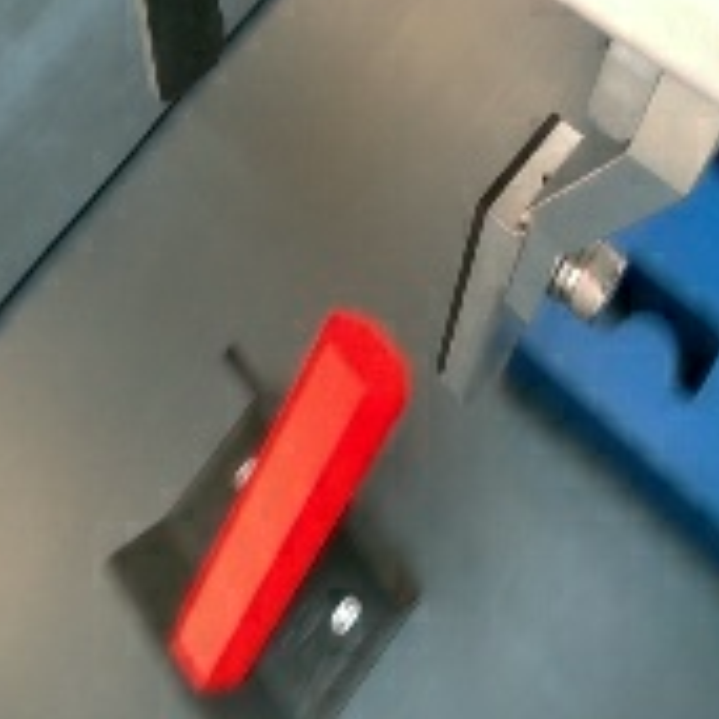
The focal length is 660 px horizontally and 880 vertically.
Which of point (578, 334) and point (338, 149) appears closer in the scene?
point (578, 334)

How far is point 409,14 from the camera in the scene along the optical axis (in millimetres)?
416

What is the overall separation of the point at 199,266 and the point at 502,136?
19.0 cm

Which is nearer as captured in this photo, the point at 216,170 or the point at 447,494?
the point at 447,494

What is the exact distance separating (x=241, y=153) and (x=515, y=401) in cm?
19.8

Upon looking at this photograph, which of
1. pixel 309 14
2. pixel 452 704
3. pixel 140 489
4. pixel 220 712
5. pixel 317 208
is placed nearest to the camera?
pixel 220 712

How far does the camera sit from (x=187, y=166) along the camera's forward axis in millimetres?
407

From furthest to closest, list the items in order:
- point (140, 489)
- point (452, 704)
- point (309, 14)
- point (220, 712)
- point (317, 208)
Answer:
1. point (309, 14)
2. point (317, 208)
3. point (140, 489)
4. point (452, 704)
5. point (220, 712)

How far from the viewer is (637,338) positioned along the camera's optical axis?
31.6 centimetres

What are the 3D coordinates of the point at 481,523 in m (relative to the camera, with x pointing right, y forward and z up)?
(0.062, 0.354, -0.064)

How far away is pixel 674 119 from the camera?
0.094 meters

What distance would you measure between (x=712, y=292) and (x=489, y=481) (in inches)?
4.87

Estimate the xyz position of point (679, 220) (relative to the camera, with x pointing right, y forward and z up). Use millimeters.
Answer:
(150, 326, 50)

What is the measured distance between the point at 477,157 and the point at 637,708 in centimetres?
23.1

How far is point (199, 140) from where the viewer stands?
16.13 inches

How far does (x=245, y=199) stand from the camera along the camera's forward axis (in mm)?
400

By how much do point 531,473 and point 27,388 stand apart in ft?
0.974

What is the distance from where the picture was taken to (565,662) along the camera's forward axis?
13.32 inches

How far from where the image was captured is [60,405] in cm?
38.2

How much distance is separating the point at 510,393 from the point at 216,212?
7.52 inches

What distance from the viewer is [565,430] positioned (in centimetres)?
35.9

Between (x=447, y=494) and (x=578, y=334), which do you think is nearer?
(x=578, y=334)

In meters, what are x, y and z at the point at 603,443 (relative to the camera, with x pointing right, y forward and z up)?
(0.117, 0.335, -0.030)
